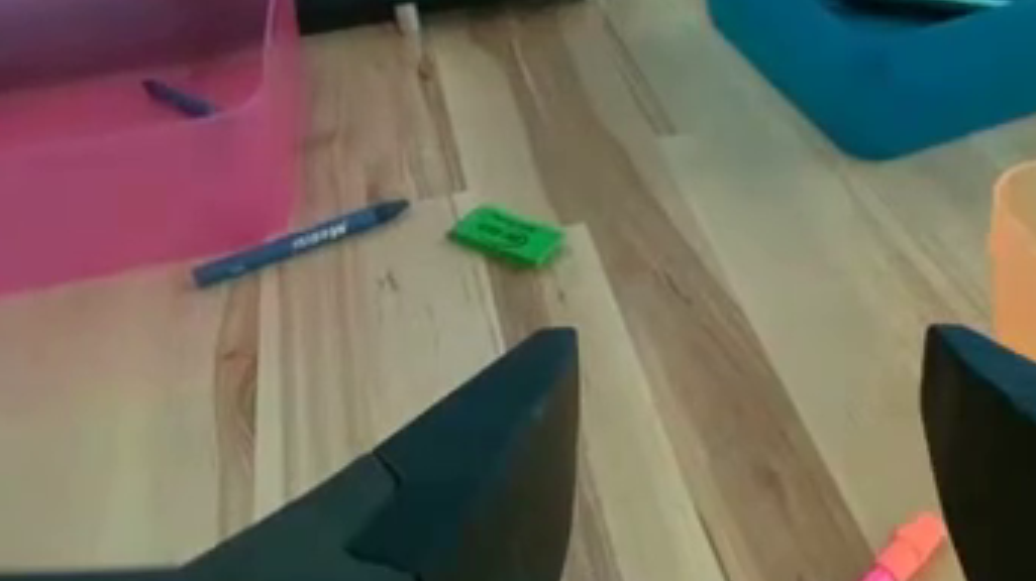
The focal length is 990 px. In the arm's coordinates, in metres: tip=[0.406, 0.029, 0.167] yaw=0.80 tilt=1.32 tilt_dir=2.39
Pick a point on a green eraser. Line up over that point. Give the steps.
Green eraser: at (519, 240)
Going straight down, the gripper lands: below the picture
Offset right in the picture ≈ -0.084 m
Offset up in the picture ≈ 0.242 m
Picture right, in the arm's axes = (cos(yaw), sin(yaw)) = (cos(0.80), sin(0.80)) = (0.697, 0.717)
Picture up, in the arm's axes = (-sin(yaw), cos(yaw)) = (-0.717, 0.697)
Move = offset right · picture right + offset up · picture up = -0.084 · (0.697, 0.717) + 0.242 · (-0.717, 0.697) = (-0.232, 0.108) m
Goal = tip + move = (0.406, 0.029) + (-0.232, 0.108) = (0.174, 0.137) m
Distance to move = √((-0.232)² + 0.108²) = 0.256 m
Lined up to begin with (within 0.02 m)? 0.256 ≥ 0.02, so no
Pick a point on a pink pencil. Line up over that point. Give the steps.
Pink pencil: at (910, 546)
Going straight down, the gripper lands: below the picture
Offset right in the picture ≈ 0.047 m
Offset up in the picture ≈ 0.095 m
Picture right, in the arm's axes = (cos(yaw), sin(yaw)) = (cos(0.80), sin(0.80)) = (0.697, 0.717)
Picture up, in the arm's axes = (-sin(yaw), cos(yaw)) = (-0.717, 0.697)
Move = offset right · picture right + offset up · picture up = 0.047 · (0.697, 0.717) + 0.095 · (-0.717, 0.697) = (-0.035, 0.100) m
Goal = tip + move = (0.406, 0.029) + (-0.035, 0.100) = (0.371, 0.129) m
Distance to move = √((-0.035)² + 0.100²) = 0.106 m
Lined up to begin with (within 0.02 m)? 0.106 ≥ 0.02, so no
